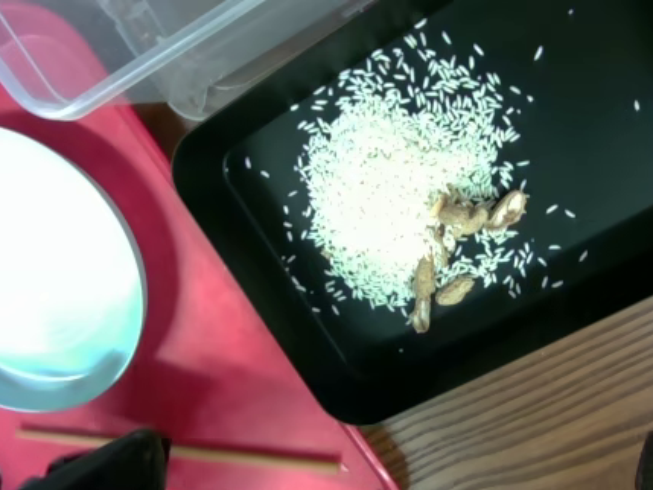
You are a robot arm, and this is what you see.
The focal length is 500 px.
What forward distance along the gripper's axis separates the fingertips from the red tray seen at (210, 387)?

That'd be 19.8 centimetres.

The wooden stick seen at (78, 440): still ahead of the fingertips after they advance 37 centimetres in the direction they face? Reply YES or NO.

NO

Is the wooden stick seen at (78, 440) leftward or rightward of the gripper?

Left, that's it.

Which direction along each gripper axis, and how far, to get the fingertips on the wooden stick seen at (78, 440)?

Shift 23.6 centimetres to the left, 18.8 centimetres down and 20.0 centimetres forward.

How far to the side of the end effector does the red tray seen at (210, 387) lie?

Should be 12.9 centimetres to the left.

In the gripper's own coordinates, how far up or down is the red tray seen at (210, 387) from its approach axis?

For the arm to point straight at the red tray seen at (210, 387), its up/down shift in the tool frame is 13.7 centimetres down.

